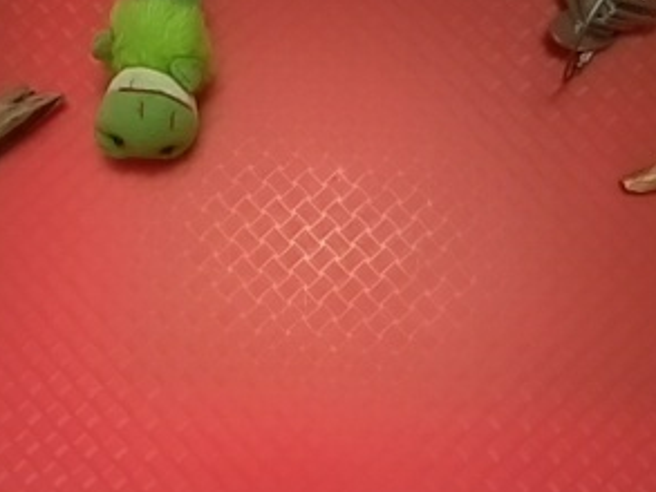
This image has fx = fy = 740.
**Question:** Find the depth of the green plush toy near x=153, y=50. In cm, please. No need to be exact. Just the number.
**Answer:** 29

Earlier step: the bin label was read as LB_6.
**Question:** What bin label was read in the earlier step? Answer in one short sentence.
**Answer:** The bin label was LB_6.

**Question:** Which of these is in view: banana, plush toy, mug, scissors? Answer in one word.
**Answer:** Plush

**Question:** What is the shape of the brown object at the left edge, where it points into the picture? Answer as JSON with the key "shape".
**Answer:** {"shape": "pointed"}

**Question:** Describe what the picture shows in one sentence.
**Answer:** A green plush toy lies upside down near the top left of a red textured surface, with a few partly visible objects at the left and right edges.

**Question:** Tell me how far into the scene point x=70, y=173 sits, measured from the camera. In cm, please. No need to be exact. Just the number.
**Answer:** 30

